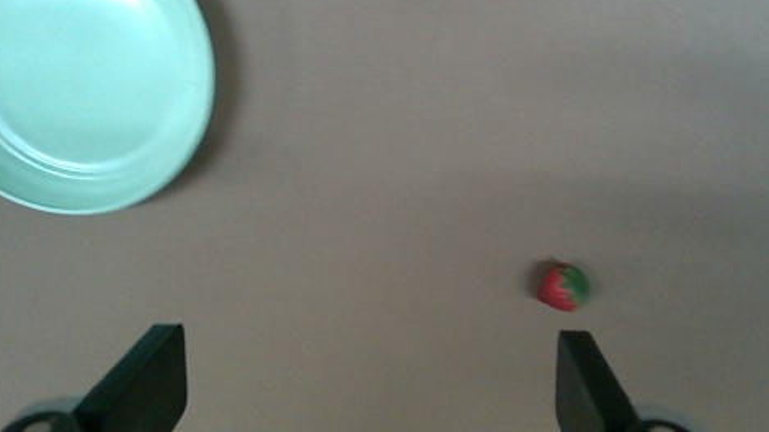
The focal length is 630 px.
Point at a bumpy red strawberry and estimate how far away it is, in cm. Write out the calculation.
Pixel: (564, 290)
Endpoints: (544, 276), (586, 298)
Size in pixels = √((586 - 544)² + (298 - 276)²) = 47 px
Real size ≈ 3.1 cm
Depth = focal length × real size / size in pixels = 630 × 3.1 / 47 = 41.6 cm
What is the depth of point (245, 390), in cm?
47.3
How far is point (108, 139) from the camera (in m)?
0.428
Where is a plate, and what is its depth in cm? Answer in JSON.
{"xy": [56, 57], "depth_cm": 41.9}
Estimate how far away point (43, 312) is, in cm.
46.5
